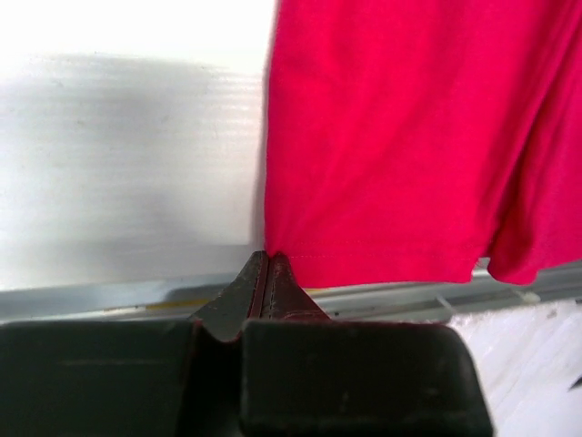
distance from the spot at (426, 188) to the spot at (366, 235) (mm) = 34
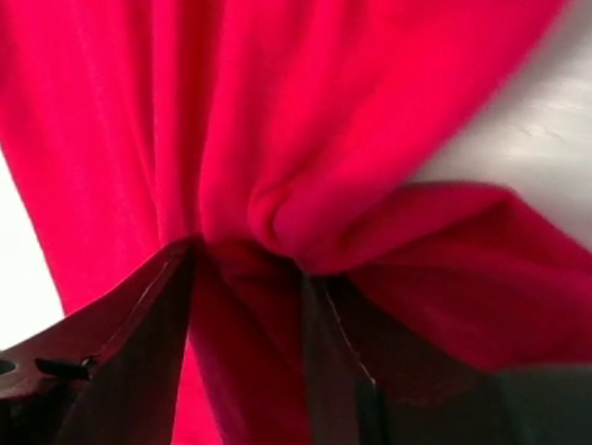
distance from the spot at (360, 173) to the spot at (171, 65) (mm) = 46
